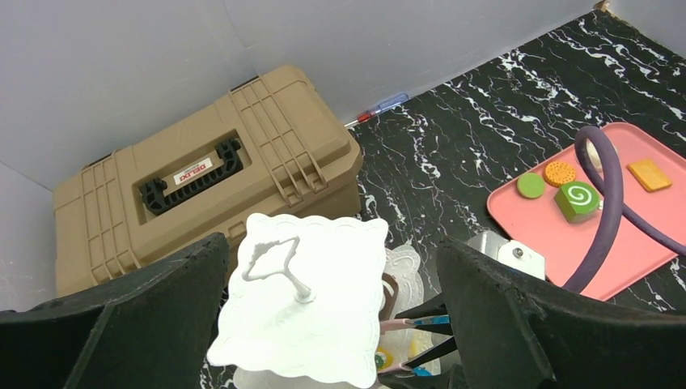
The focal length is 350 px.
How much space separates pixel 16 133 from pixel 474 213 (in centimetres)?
72.5

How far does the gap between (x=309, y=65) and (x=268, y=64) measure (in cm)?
7.5

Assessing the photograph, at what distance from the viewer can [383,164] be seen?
2.259 feet

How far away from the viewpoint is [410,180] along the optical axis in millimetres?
657

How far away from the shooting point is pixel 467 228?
0.589m

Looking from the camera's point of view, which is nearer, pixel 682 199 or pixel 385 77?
pixel 682 199

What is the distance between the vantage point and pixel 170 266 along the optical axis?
0.102m

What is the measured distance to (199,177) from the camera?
47.5cm

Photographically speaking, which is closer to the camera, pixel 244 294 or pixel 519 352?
pixel 519 352

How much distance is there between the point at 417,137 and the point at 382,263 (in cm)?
44.4

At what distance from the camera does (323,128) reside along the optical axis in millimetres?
475

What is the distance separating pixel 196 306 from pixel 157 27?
519mm

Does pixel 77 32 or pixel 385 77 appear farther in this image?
pixel 385 77

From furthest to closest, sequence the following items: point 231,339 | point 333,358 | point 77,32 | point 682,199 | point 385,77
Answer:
point 385,77
point 682,199
point 77,32
point 231,339
point 333,358

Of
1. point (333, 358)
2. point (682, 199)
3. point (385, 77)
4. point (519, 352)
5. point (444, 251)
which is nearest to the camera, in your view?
point (519, 352)

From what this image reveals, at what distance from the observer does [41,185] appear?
0.580m

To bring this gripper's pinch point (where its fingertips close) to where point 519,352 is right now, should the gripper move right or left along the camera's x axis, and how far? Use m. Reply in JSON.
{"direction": "right", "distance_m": 0.046}

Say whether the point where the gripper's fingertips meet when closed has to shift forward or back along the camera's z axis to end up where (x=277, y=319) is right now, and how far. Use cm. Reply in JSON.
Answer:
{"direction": "forward", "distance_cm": 16.6}

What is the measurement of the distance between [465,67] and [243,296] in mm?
689

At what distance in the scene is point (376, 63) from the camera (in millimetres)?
687

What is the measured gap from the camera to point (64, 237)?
470 mm

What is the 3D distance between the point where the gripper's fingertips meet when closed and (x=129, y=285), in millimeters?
79

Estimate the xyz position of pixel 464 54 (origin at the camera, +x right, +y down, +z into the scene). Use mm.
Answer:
(275, -307, 747)

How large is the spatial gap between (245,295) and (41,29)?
439mm

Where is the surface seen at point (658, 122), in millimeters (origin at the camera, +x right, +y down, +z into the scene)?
(570, -133, 611)

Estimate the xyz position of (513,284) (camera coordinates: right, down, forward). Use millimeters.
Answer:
(46, 22, 90)

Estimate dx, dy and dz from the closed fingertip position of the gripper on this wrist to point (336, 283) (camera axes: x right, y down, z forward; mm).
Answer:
(2, 60, 171)
